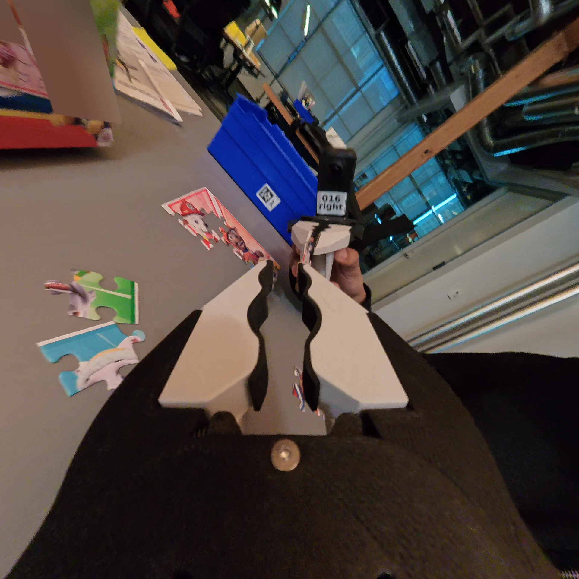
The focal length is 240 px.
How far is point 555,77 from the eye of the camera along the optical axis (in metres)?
1.952

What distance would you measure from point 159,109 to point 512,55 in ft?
14.476

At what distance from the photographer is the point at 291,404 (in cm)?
25.2

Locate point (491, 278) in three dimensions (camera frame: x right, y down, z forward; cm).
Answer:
(228.0, -12.1, 273.9)

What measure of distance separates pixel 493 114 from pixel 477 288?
2300mm

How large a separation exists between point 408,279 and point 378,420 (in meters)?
3.738

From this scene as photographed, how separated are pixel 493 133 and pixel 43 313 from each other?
15.354 feet

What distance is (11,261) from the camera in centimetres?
13.7

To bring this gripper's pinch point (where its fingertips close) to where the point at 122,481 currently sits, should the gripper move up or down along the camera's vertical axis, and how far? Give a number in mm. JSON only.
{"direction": "down", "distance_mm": 52}

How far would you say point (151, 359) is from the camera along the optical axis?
7.6 cm

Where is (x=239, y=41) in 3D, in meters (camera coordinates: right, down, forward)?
(-0.647, -3.240, 3.170)

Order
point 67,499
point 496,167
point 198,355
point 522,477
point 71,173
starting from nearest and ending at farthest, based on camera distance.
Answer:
point 67,499 < point 198,355 < point 71,173 < point 522,477 < point 496,167

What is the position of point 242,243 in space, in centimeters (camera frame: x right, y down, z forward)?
(-6.9, -6.8, 35.6)

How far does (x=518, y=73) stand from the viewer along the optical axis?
2082 millimetres

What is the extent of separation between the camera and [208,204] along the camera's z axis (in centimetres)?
34.0

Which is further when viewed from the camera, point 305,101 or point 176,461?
point 305,101

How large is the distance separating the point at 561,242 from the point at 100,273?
3710mm

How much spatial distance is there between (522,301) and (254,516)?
3.442 m

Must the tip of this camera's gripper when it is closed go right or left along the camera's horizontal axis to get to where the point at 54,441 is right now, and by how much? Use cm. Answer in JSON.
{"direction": "left", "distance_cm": 11.0}

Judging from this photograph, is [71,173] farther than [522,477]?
No

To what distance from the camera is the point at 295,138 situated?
5.120ft

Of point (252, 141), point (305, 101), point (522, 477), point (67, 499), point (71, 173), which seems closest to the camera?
point (67, 499)

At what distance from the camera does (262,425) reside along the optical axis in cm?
21.0

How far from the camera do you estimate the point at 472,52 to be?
10.451 ft

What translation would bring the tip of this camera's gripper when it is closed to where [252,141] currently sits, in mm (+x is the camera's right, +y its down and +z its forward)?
(-62, -237, 261)

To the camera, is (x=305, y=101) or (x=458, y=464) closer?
(x=458, y=464)

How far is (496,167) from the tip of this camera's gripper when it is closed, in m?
4.945
